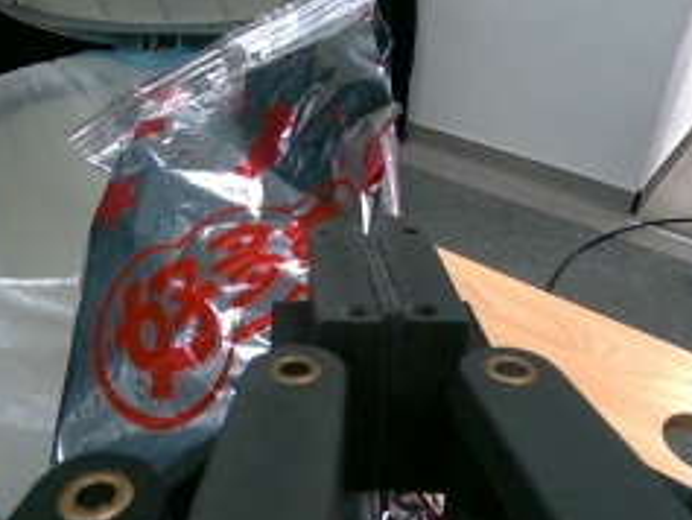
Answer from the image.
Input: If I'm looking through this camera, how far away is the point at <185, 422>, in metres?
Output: About 0.107 metres from the camera.
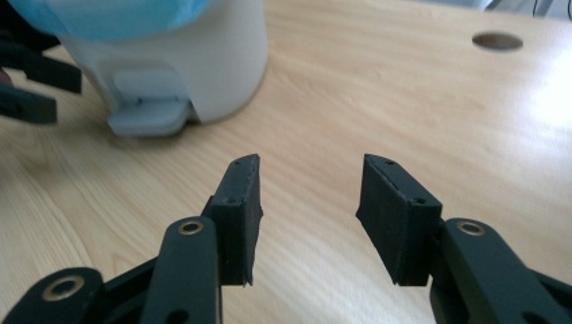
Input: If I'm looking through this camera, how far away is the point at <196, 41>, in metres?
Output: About 0.227 metres from the camera.
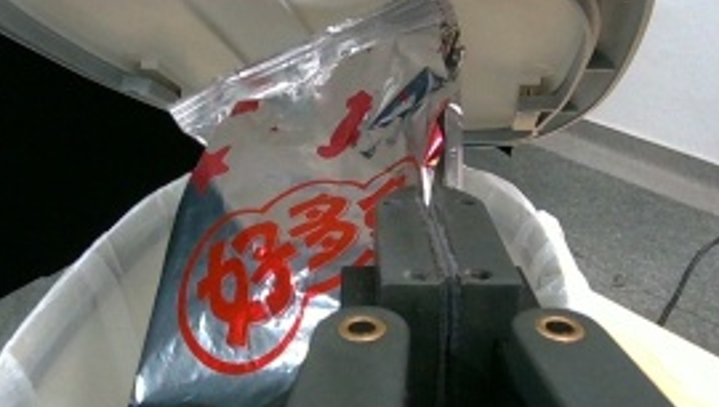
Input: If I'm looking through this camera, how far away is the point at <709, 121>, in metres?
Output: About 1.585 metres from the camera.
